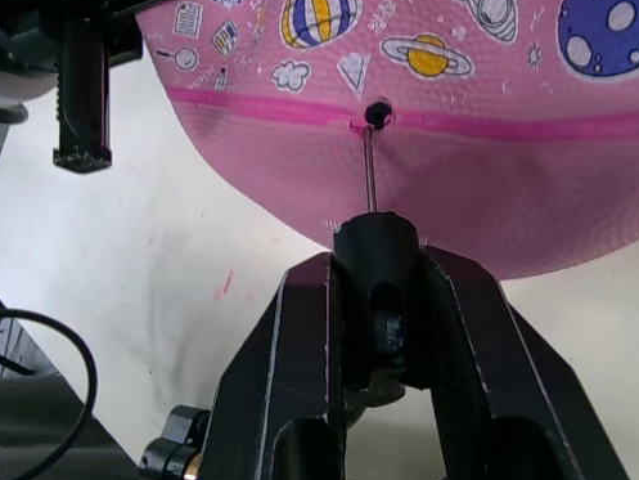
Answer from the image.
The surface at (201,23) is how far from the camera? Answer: It's roughly 15 centimetres from the lens.
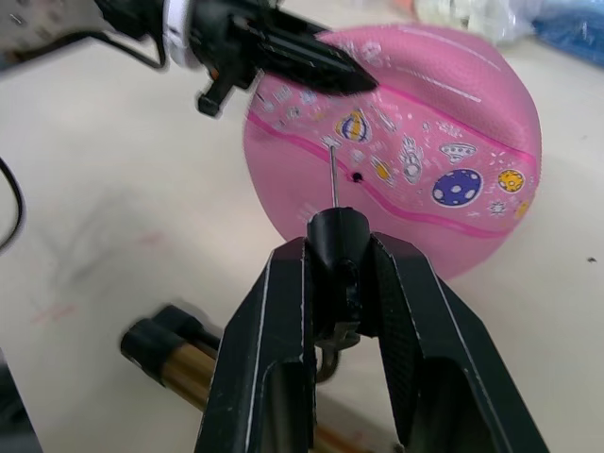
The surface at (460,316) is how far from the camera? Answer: It's roughly 6 centimetres from the lens.
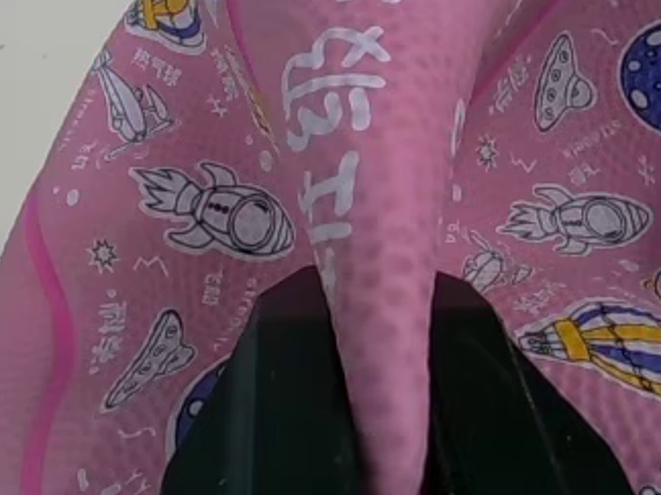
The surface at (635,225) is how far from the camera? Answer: It's roughly 13 centimetres from the lens.
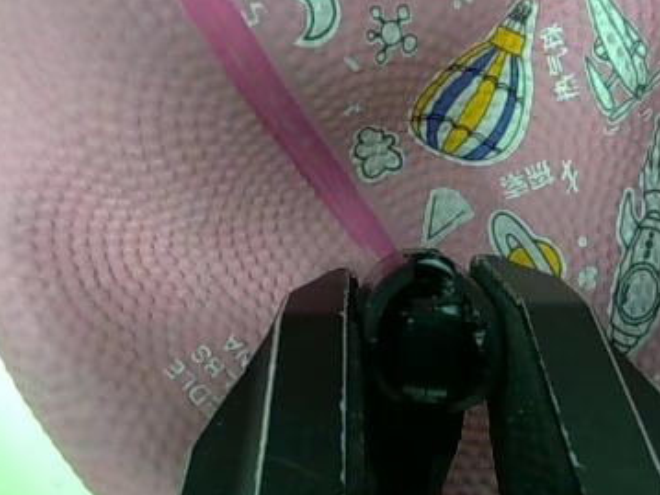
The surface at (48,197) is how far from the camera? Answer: It's roughly 9 centimetres from the lens.
